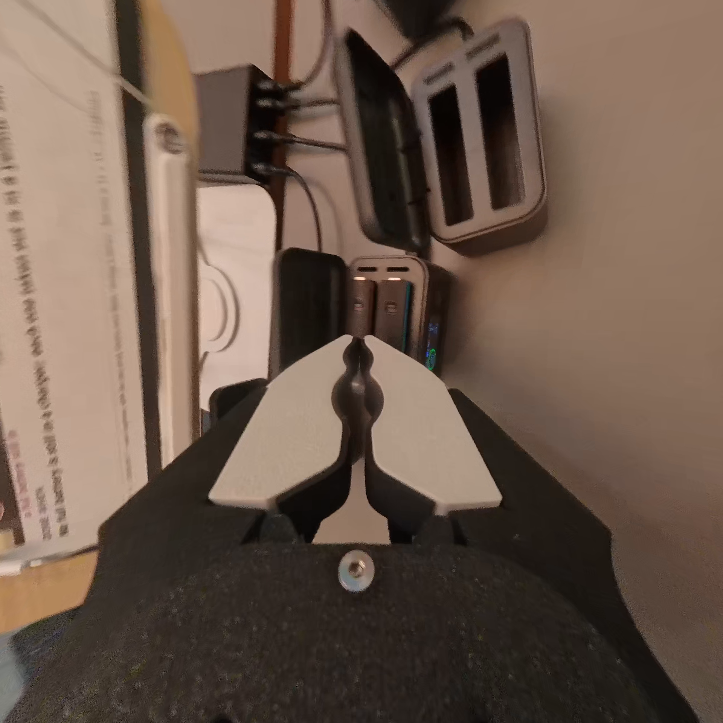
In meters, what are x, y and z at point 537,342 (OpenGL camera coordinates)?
(0.098, 0.010, -0.169)

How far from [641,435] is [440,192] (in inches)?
6.07

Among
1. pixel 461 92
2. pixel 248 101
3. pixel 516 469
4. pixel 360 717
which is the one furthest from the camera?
pixel 248 101

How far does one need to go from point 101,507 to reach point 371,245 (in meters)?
0.231

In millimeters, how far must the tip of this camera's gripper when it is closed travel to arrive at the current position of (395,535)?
167

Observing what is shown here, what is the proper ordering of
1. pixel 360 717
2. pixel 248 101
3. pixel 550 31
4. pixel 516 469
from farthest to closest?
pixel 248 101
pixel 550 31
pixel 516 469
pixel 360 717

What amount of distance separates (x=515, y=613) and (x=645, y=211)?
178 millimetres

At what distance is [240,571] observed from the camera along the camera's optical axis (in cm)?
4.9

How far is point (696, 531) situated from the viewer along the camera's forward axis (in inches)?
5.74

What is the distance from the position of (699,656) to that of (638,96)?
0.884 ft

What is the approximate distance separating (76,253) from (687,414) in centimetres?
29.5

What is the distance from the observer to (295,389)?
0.094 metres

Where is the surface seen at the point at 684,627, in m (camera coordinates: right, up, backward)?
(0.163, -0.134, -0.153)

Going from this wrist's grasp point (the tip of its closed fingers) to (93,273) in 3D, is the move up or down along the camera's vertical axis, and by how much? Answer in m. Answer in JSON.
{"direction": "up", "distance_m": 0.033}

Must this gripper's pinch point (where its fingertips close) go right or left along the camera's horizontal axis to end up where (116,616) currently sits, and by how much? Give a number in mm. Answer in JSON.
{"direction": "left", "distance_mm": 36}

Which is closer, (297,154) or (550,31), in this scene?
(550,31)

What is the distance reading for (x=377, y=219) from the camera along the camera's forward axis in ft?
0.374

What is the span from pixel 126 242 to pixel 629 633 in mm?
213

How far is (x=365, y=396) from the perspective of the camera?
103mm

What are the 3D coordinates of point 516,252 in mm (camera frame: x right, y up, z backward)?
(86, 60, -168)

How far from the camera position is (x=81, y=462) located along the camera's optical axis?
16.5cm

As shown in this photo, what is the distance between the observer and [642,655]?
4.4 cm

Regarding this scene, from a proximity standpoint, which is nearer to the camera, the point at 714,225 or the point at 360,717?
the point at 360,717

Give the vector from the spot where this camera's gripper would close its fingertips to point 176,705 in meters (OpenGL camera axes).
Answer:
(-0.021, -0.051, 0.107)

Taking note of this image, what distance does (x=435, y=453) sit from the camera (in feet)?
0.243

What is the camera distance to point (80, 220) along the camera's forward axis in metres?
0.140

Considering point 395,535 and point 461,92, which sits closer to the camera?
point 461,92
